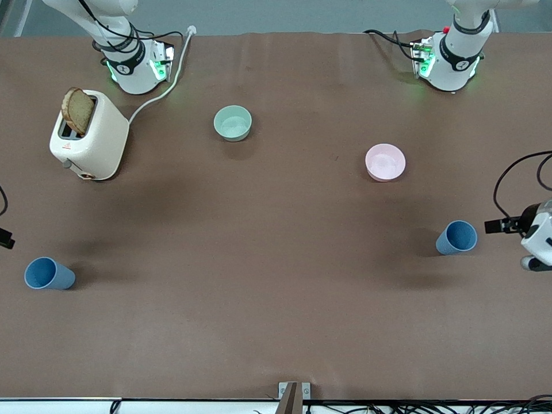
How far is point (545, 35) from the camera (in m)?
1.361
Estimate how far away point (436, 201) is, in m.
1.139
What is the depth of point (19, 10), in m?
2.576
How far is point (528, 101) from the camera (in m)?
1.264
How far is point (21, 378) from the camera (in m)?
0.991
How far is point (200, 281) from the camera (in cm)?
107.6
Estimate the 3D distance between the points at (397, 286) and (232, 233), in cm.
49.6
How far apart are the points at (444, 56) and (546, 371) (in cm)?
93.4
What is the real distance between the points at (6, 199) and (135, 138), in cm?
43.0
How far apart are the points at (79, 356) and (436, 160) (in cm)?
117.2
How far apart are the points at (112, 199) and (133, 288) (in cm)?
29.4
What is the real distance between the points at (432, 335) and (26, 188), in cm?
127.9
